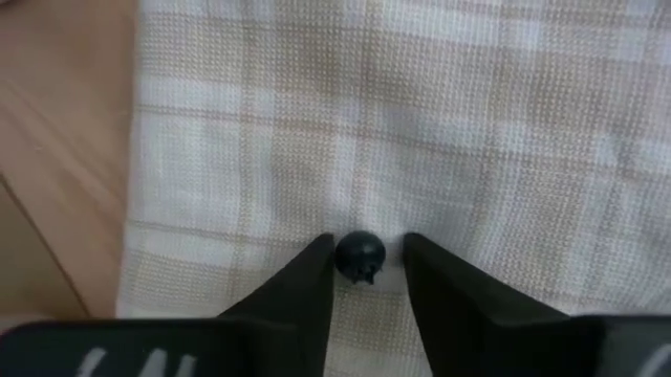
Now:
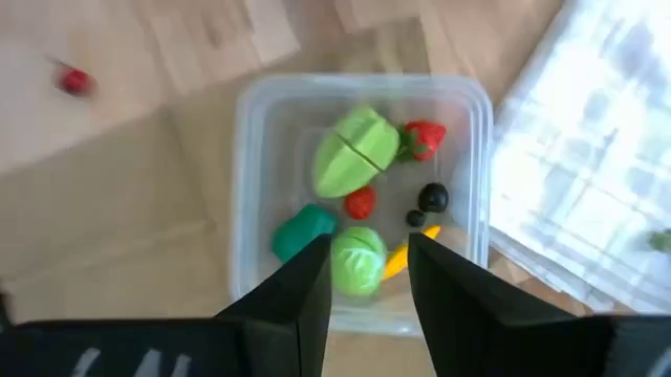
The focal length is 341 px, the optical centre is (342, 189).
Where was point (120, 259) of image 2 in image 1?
out of view
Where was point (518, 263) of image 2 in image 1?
out of view
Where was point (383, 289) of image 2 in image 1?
out of view
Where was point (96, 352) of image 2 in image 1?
on the gripper
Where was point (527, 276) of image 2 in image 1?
out of view
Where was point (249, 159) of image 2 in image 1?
out of view
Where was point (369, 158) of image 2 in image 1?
out of view
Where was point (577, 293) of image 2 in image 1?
out of view
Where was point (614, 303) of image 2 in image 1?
out of view
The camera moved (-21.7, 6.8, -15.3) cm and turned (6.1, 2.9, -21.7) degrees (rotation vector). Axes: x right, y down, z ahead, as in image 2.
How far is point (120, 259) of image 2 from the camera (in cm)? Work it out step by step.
Same point in image 1: out of view, so can't triangulate
Depth by eye ≈ 31.3 cm
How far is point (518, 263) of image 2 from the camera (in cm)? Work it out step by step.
Same point in image 1: out of view, so can't triangulate
Depth by eye ≈ 28.0 cm
